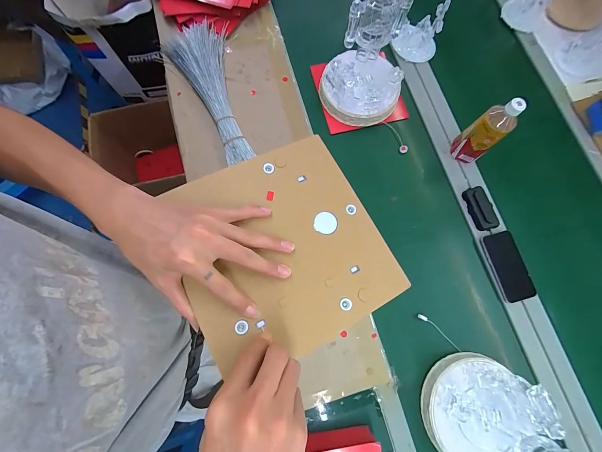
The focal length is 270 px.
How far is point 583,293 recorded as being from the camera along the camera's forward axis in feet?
2.346

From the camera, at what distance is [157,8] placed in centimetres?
75.8

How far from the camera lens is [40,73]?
1565 millimetres

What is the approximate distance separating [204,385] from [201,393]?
0.010m

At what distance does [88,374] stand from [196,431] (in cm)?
107.3

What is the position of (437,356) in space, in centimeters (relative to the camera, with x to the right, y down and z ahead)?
(30.1, 28.9, 59.8)

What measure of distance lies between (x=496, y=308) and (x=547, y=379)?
0.208 meters

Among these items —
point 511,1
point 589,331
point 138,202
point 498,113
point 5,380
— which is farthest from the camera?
point 511,1

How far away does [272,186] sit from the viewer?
0.312 meters

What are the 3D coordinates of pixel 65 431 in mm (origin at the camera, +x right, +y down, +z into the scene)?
(-144, 126, 165)

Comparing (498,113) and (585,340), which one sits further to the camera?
(585,340)

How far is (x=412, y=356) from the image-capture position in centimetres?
59.9

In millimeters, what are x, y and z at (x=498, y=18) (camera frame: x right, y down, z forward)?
(595, -627, 817)

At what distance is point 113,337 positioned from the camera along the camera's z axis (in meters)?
0.225

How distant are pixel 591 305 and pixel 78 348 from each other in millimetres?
1052

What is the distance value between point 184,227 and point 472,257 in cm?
81.6

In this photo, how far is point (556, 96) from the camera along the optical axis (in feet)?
2.570

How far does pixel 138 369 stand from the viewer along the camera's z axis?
0.237 metres

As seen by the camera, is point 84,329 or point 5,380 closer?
point 5,380

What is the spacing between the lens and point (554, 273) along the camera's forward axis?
0.762 metres

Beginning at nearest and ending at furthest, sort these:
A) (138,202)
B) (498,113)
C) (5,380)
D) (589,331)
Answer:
(5,380) < (138,202) < (498,113) < (589,331)

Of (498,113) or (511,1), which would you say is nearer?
(498,113)

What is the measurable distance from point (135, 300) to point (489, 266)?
0.722m
